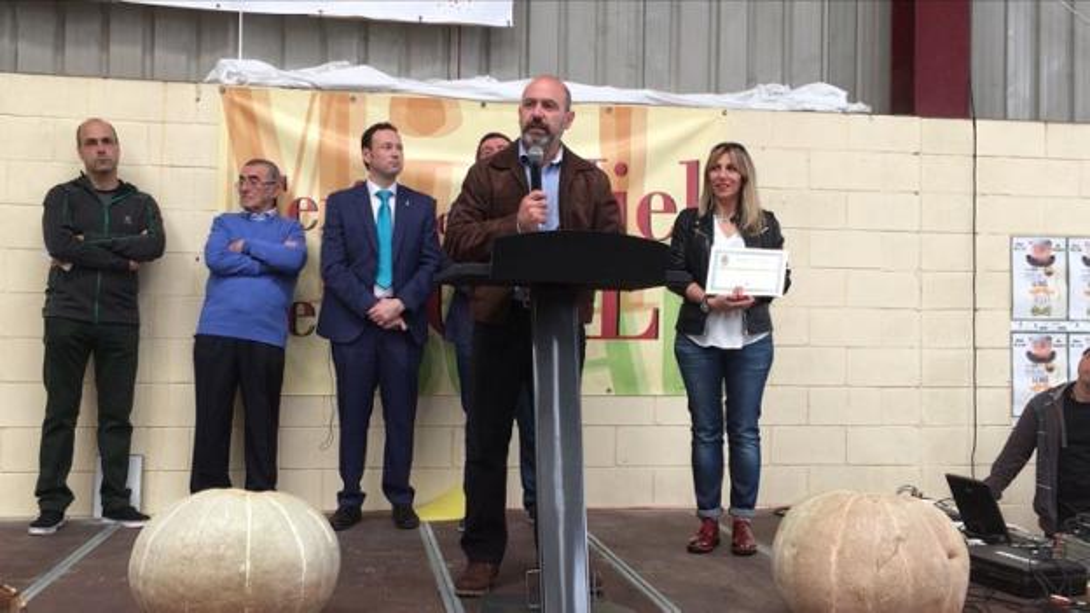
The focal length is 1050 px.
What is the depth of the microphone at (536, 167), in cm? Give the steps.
Edge pixels: (534, 144), (537, 190)
Physical span parallel to the image plane: about 12.4 cm
Apparent span = sqrt((537 - 534)^2 + (190 - 144)^2) = 46 px
Distance from the camera = focal length * physical span / apparent span = 1050 * 12.4 / 46 = 283.0 cm
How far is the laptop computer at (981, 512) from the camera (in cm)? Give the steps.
Edge pixels: (946, 473), (1008, 541)
Physical span parallel to the image plane: about 35.3 cm
Apparent span = sqrt((1008 - 946)^2 + (541 - 473)^2) = 92 px
Distance from the camera = focal length * physical span / apparent span = 1050 * 35.3 / 92 = 402.9 cm
